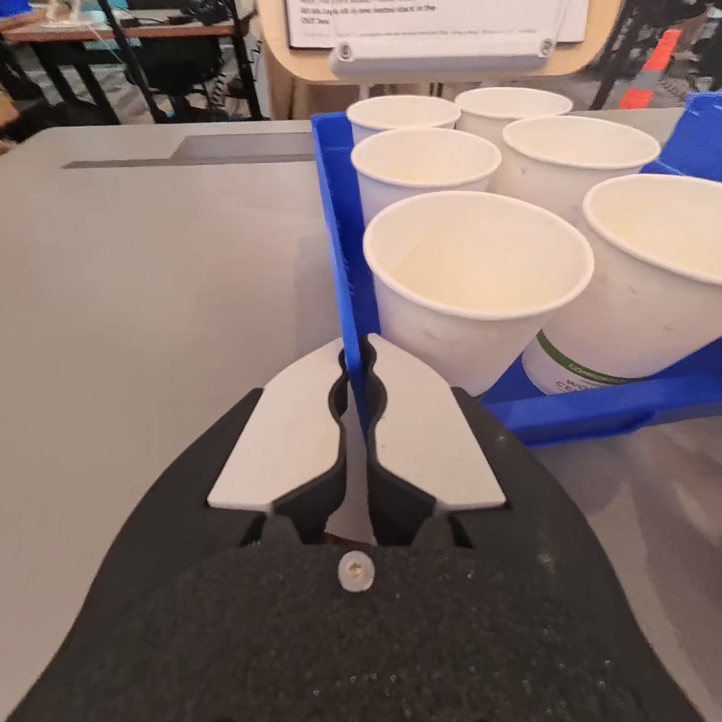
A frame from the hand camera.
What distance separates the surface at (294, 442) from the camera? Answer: The surface at (294, 442) appears at a camera distance of 76mm.
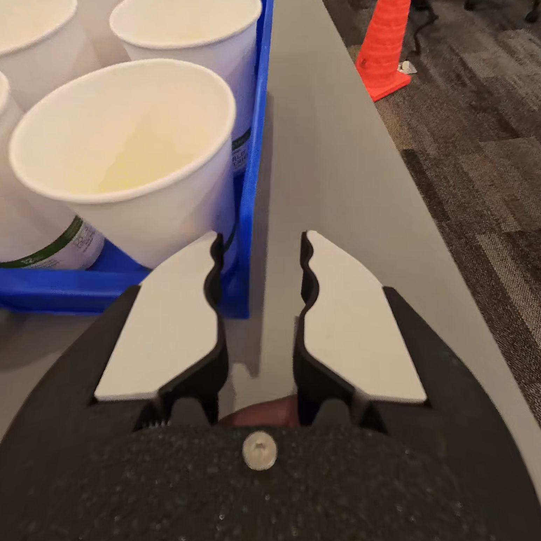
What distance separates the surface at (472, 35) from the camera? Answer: The surface at (472, 35) appears at a camera distance of 1743mm.
